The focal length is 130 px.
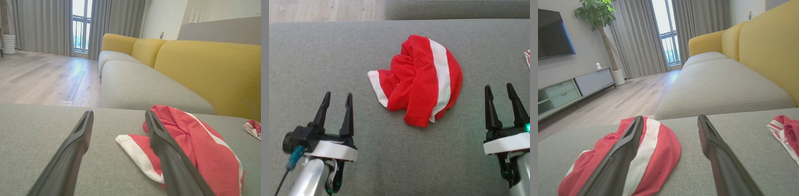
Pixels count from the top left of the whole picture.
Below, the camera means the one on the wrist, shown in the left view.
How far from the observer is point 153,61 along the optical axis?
174.5cm

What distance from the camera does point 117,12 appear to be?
321.8 cm

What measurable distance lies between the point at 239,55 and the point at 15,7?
13.219ft

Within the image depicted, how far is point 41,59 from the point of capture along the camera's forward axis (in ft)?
8.039

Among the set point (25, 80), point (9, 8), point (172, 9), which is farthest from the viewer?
point (9, 8)

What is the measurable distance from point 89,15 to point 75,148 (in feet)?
12.932

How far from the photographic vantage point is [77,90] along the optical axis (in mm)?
1424

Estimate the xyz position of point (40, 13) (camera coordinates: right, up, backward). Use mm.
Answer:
(-2035, 1924, -2847)

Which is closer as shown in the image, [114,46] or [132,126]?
[132,126]

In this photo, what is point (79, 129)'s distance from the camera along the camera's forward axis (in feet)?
0.257

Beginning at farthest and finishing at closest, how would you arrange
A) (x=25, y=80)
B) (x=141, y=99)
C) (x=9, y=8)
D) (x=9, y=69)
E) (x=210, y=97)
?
1. (x=9, y=8)
2. (x=9, y=69)
3. (x=25, y=80)
4. (x=210, y=97)
5. (x=141, y=99)

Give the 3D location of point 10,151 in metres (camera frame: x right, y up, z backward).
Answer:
(-0.197, -0.087, -0.193)

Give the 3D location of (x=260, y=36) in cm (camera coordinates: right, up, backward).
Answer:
(85.2, 40.5, -91.4)

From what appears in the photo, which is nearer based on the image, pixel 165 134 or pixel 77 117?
pixel 165 134

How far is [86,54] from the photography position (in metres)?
3.461

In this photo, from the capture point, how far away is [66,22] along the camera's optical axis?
3.031 m

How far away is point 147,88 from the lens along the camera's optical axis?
2.347 ft

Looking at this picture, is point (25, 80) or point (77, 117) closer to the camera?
point (77, 117)

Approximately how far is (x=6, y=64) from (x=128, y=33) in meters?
2.682

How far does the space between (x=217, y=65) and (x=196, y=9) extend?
132.5 cm

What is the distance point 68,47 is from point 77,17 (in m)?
0.782

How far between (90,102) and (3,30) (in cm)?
262.9

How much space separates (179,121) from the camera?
281 mm
